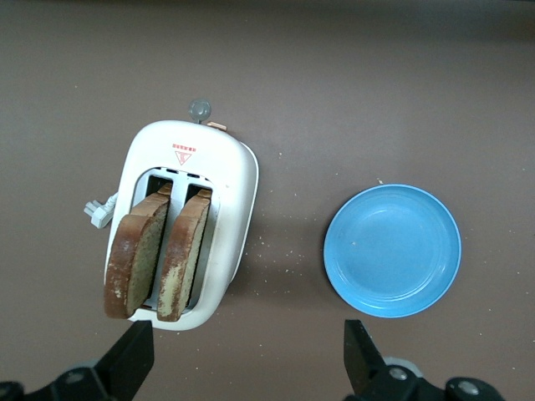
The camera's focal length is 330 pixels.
1. Is the blue plate located at (393, 248) less than 0.1 m wide? Yes or no?
no
2. In the picture, would the bread slice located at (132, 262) be moved right or left to get to the blue plate located at (393, 248)?
right
3. Is the bread slice a place that the blue plate located at (393, 248) reaches by moving closer to the camera or farther from the camera?
closer
